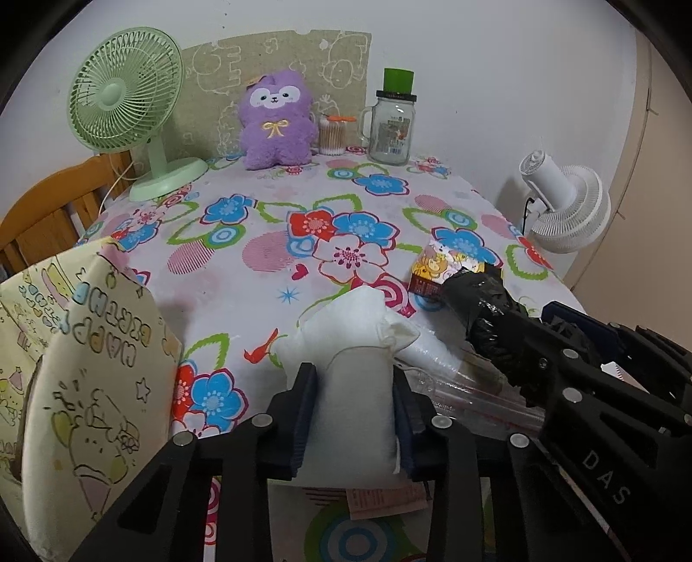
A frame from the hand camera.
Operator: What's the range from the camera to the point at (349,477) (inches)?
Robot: The depth is 3.5 inches.
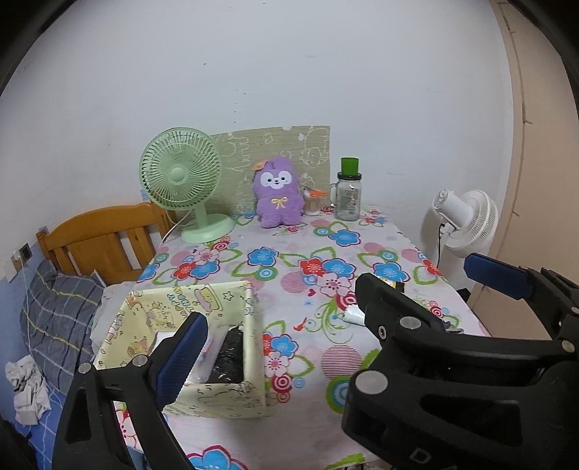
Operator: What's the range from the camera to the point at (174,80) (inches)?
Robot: The depth is 19.0 inches.
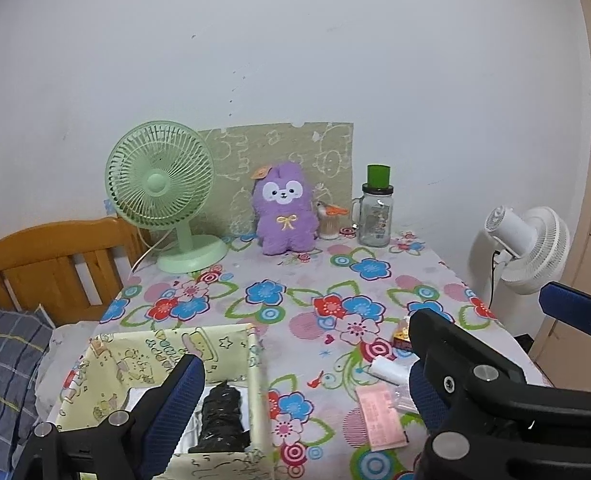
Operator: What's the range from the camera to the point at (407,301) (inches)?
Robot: The depth is 19.0 inches.
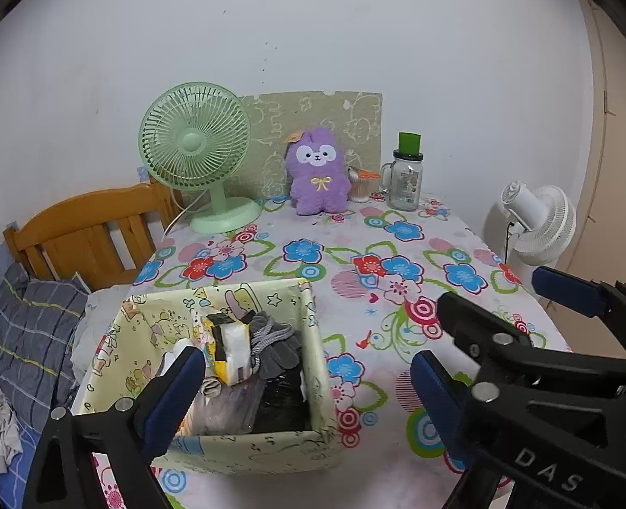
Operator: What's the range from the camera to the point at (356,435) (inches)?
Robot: The depth is 8.1 inches.
